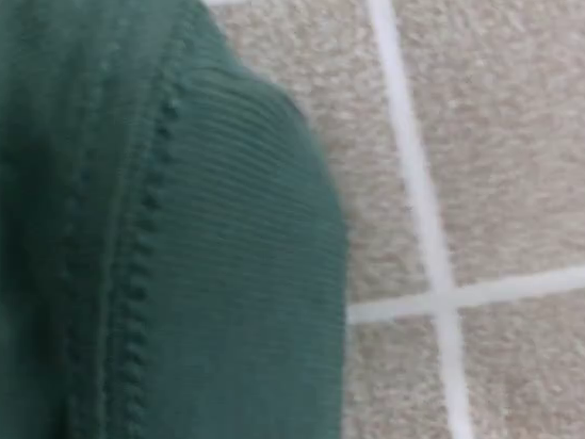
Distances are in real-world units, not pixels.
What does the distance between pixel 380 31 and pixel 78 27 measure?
0.037 metres

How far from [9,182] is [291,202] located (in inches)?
1.20

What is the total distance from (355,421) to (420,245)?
0.024 m

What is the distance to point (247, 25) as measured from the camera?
11.8cm

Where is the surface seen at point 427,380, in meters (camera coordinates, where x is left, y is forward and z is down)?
(-0.017, 0.121, 0.020)

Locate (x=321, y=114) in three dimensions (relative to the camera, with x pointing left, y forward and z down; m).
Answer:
(-0.003, 0.118, -0.013)

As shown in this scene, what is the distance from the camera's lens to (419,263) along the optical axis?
0.119 metres

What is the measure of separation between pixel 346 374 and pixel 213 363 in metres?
0.034

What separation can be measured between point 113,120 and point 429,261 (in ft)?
0.145

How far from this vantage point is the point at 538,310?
0.120 metres

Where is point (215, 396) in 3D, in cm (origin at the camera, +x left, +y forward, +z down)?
(0.7, 9.0, 1.7)

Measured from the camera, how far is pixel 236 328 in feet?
0.301

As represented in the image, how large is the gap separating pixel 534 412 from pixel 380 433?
0.062 ft

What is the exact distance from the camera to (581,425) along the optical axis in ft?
0.402

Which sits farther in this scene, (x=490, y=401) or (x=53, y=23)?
(x=490, y=401)

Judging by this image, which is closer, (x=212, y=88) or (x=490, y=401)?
(x=212, y=88)

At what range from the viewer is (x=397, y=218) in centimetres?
11.9

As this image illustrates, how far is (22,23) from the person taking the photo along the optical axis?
0.333 ft

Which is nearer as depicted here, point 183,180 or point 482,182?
point 183,180

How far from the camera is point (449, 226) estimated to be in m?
0.119

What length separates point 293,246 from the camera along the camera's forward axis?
96mm
